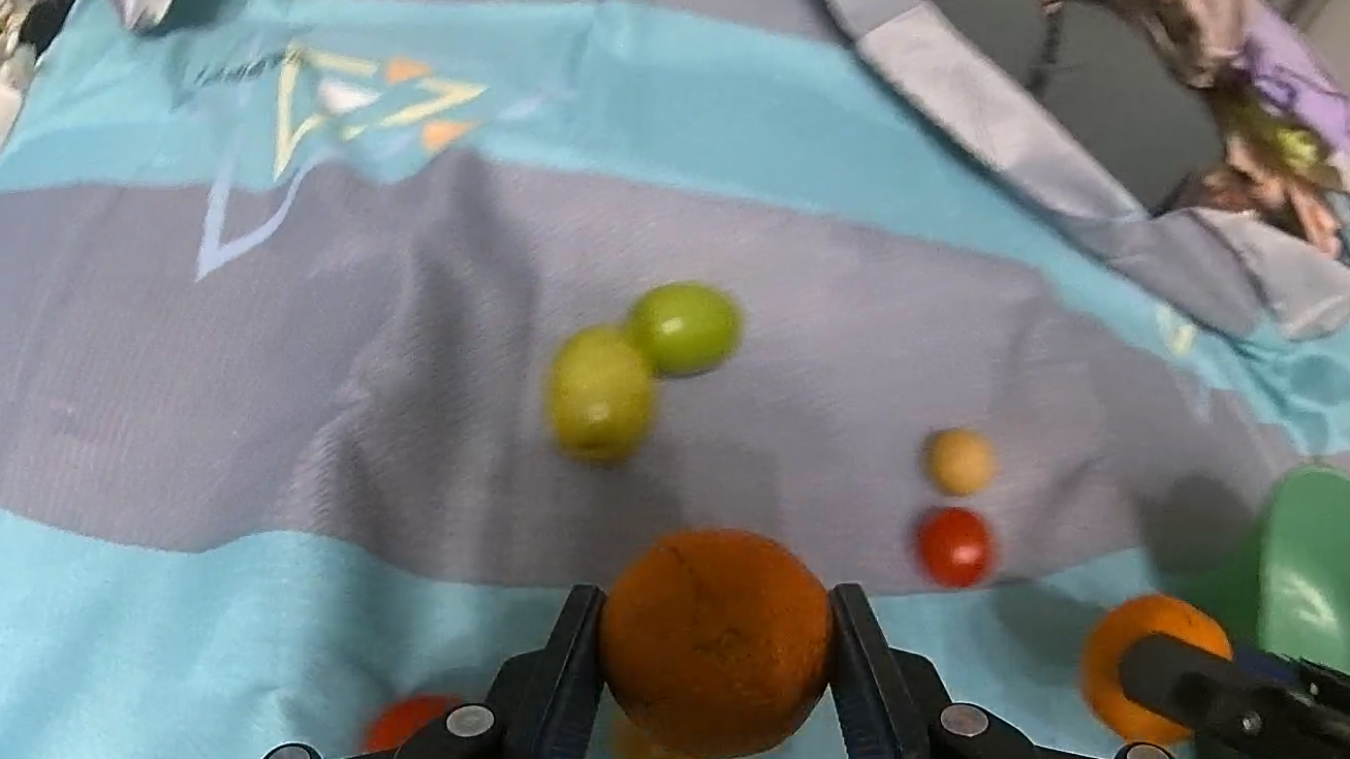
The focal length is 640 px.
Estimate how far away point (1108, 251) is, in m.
0.399
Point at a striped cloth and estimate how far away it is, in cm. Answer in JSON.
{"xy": [211, 349], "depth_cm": 17.0}
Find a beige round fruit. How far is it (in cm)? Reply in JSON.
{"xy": [956, 460], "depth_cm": 23.2}
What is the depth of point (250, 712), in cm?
10.7
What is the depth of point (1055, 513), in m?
0.234
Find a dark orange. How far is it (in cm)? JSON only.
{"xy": [714, 643], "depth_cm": 9.6}
